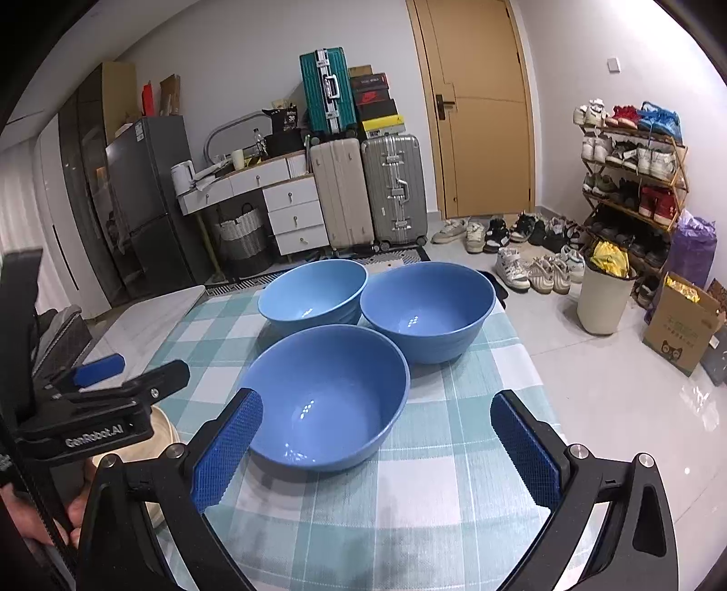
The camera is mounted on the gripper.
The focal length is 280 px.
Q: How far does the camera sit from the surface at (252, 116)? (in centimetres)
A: 150.8 cm
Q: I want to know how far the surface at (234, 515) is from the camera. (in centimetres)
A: 20.5 cm
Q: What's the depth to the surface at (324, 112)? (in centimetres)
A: 128.8 cm
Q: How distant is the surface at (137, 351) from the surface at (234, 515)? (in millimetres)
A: 749 mm
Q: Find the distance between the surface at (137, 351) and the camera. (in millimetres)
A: 634 mm
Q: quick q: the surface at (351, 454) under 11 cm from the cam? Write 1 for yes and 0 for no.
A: 0
